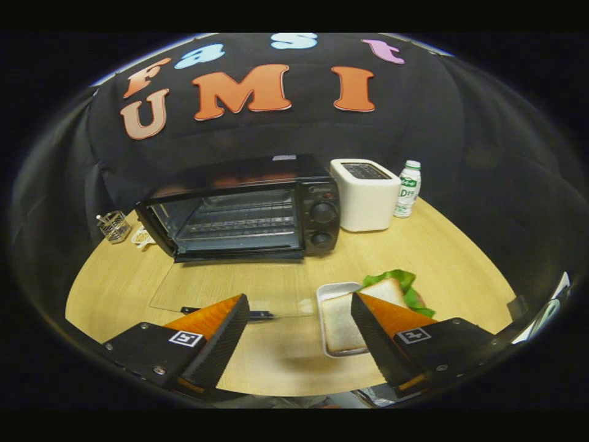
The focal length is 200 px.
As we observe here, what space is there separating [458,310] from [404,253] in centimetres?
19.5

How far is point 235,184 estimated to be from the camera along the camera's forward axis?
0.989ft

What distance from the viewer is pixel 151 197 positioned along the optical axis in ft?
0.967

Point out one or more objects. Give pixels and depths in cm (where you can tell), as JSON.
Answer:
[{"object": "black toaster oven", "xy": [245, 209]}, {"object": "white pop-up toaster", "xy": [365, 193], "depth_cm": 38.9}, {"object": "small white bottle", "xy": [408, 188], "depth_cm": 45.1}, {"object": "small metal tray", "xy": [331, 291], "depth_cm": 28.6}, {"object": "wire holder", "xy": [113, 226]}]

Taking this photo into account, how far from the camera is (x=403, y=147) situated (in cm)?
69.9

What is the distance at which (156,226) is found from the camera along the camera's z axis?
327 mm

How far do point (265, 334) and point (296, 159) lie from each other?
40.9 centimetres

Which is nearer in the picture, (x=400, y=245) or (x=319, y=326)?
(x=319, y=326)

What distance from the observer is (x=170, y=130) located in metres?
0.610

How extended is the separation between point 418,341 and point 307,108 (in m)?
0.754

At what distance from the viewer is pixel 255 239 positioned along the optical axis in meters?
0.411

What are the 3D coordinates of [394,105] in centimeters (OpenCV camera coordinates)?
(38.0, -52.0, 57.7)

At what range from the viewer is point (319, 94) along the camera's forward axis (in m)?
0.566

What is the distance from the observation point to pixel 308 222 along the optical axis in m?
0.333

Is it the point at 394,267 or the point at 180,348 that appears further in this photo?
the point at 394,267

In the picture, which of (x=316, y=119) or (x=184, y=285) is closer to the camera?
(x=184, y=285)

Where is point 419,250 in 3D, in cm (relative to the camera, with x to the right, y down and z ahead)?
(28.4, 7.3, 38.9)

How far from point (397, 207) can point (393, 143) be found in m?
0.404
